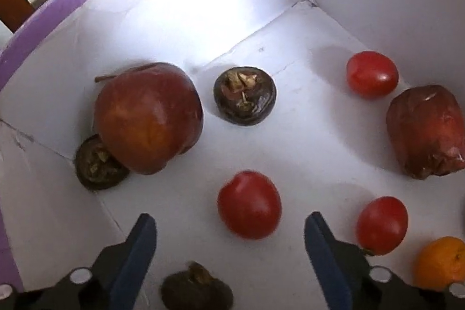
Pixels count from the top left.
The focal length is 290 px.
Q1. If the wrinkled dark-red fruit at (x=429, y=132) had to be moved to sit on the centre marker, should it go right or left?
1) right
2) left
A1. 2

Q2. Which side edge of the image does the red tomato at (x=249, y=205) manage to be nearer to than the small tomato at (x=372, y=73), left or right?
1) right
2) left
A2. 2

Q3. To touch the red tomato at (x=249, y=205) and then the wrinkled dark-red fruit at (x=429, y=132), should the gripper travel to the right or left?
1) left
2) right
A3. 2

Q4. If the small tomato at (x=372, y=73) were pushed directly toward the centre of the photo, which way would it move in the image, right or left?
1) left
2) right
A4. 1

